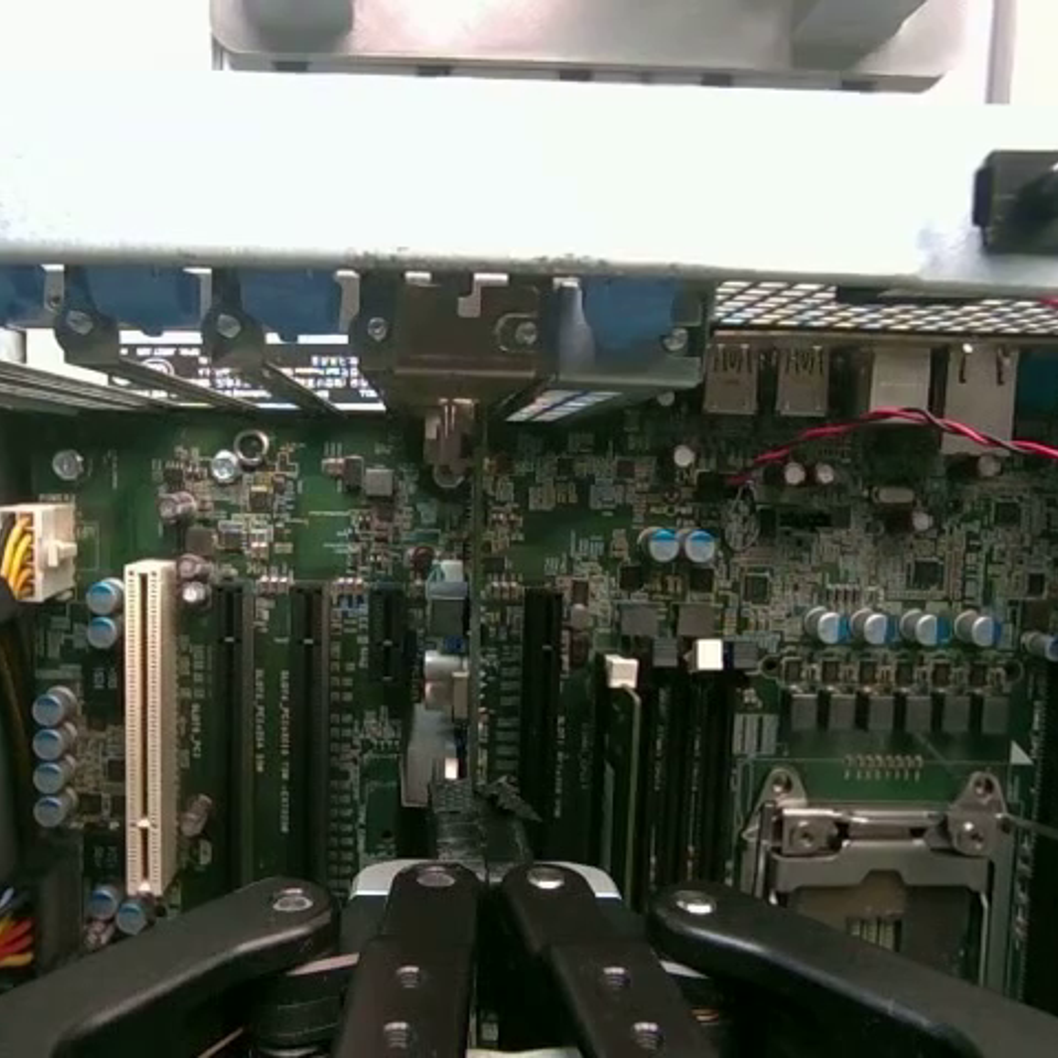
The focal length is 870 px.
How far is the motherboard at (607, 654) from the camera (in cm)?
23.4
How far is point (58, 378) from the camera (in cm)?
14.8
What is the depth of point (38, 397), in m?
0.18
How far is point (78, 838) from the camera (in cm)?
23.2
